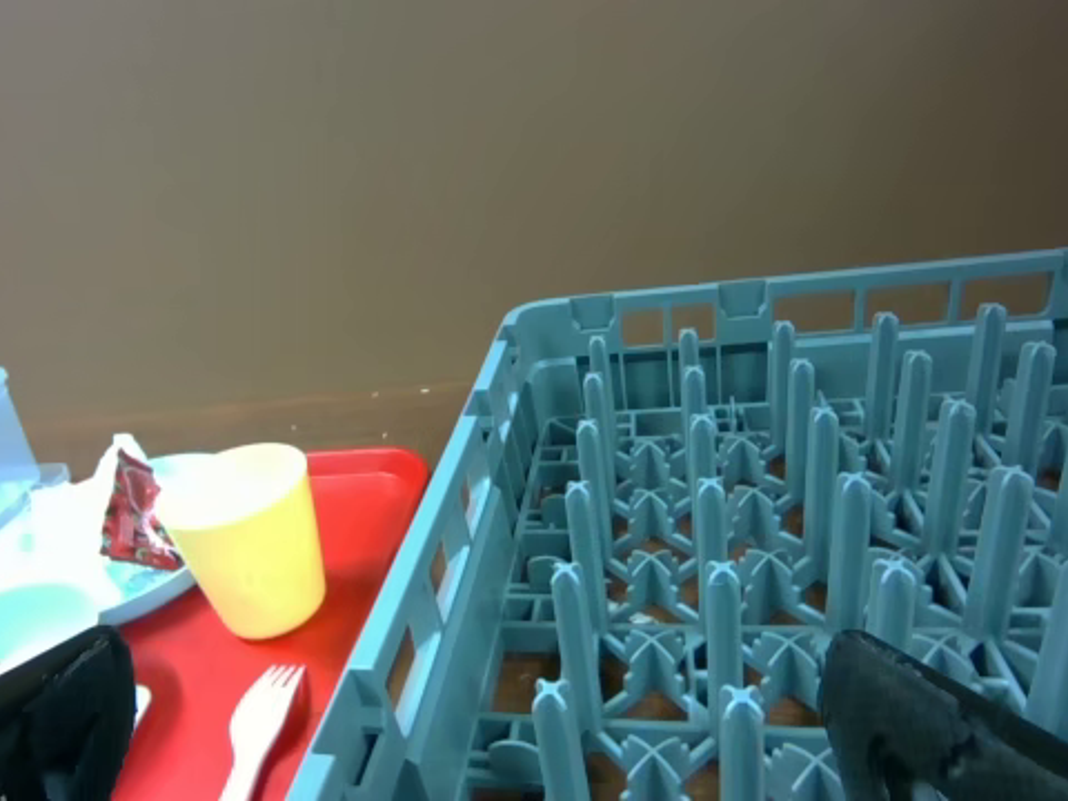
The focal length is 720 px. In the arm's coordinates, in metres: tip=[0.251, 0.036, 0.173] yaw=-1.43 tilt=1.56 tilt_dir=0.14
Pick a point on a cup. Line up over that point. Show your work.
Cup: at (254, 535)
Spot straight below the gripper: below the picture
Error right in the picture ≈ -0.128 m
Error up in the picture ≈ 0.211 m
Picture right, in the arm's axes = (cos(yaw), sin(yaw)) = (cos(-1.43), sin(-1.43)) = (0.140, -0.990)
Picture up, in the arm's axes = (-sin(yaw), cos(yaw)) = (0.990, 0.140)
Move = error right · picture right + error up · picture up = -0.128 · (0.140, -0.990) + 0.211 · (0.990, 0.140) = (0.191, 0.156) m
New position = tip + move = (0.251, 0.036) + (0.191, 0.156) = (0.442, 0.192) m
Length of the move = √(0.191² + 0.156²) = 0.247 m
Lined up to begin with (within 0.02 m)? 0.247 ≥ 0.02, so no
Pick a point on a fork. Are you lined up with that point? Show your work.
Fork: at (256, 717)
Spot straight below the gripper: below the picture
Error right in the picture ≈ -0.130 m
Error up in the picture ≈ 0.158 m
Picture right, in the arm's axes = (cos(yaw), sin(yaw)) = (cos(-1.43), sin(-1.43)) = (0.140, -0.990)
Picture up, in the arm's axes = (-sin(yaw), cos(yaw)) = (0.990, 0.140)
Move = error right · picture right + error up · picture up = -0.130 · (0.140, -0.990) + 0.158 · (0.990, 0.140) = (0.138, 0.151) m
New position = tip + move = (0.251, 0.036) + (0.138, 0.151) = (0.389, 0.187) m
Length of the move = √(0.138² + 0.151²) = 0.205 m
Lined up (within 0.02 m)? 0.205 ≥ 0.02, so no
